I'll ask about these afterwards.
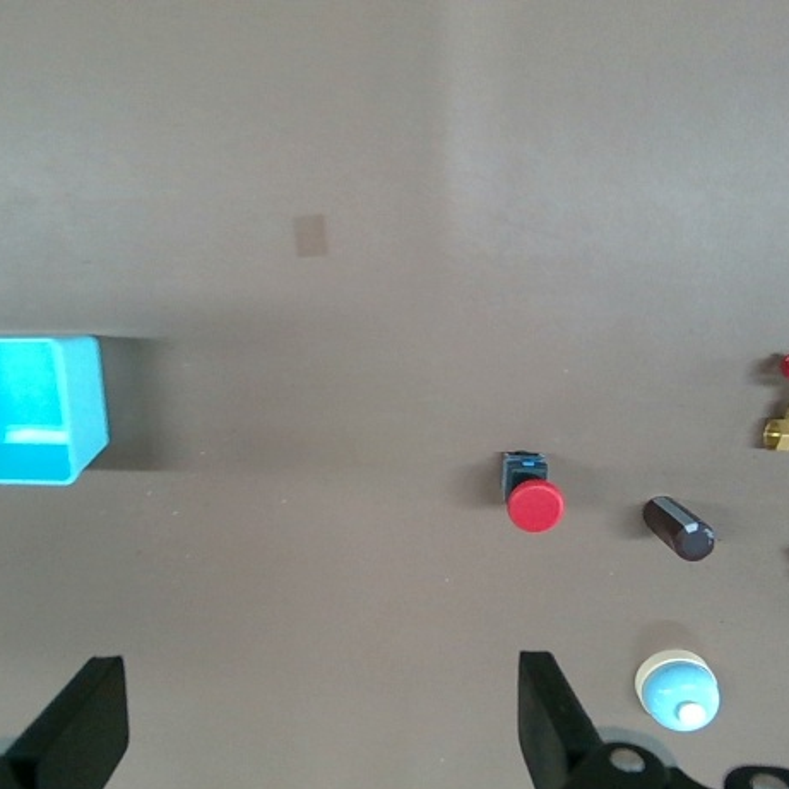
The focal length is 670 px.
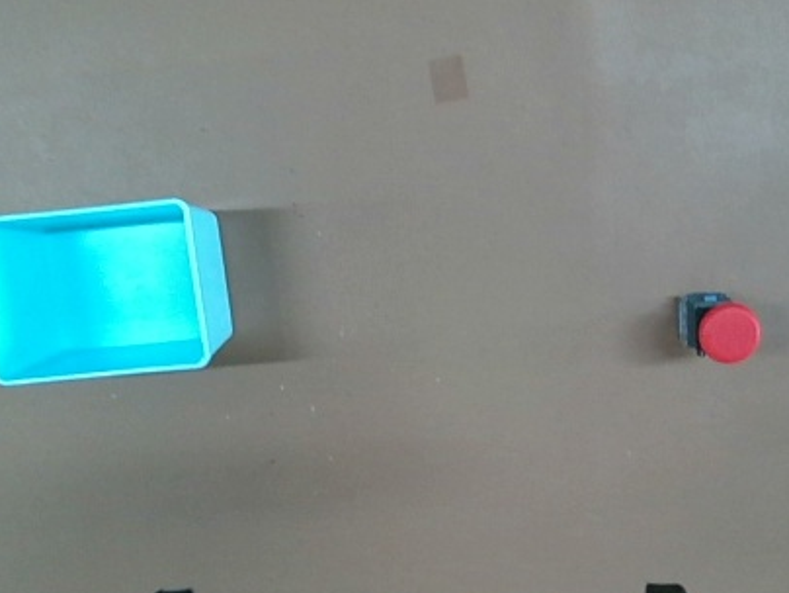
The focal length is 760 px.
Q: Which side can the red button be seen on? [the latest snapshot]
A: right
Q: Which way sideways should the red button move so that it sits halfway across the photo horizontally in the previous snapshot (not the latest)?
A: left
